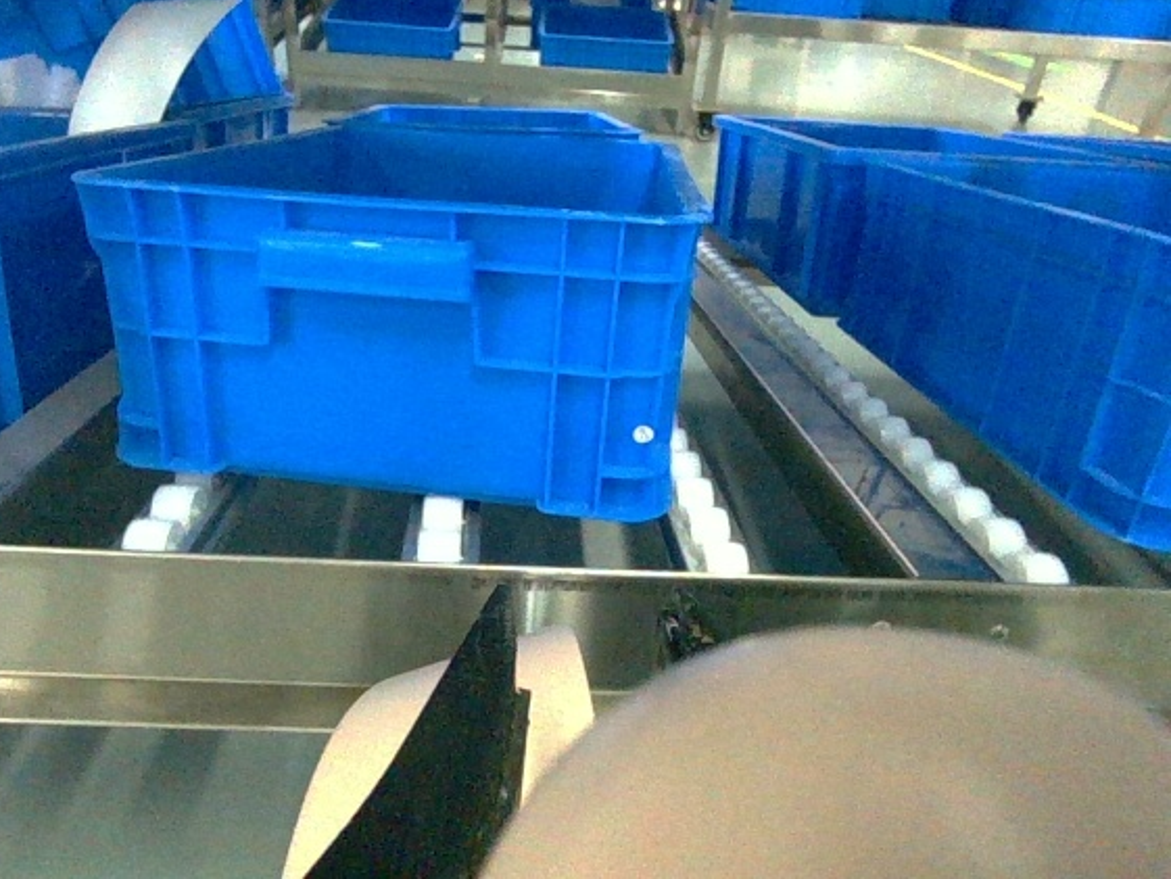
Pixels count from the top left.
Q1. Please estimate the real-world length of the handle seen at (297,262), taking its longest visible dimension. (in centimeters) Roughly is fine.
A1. 10cm end to end.

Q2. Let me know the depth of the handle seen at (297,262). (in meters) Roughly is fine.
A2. The handle seen at (297,262) sits about 0.39m away.

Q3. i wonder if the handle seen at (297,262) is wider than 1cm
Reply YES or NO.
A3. YES.

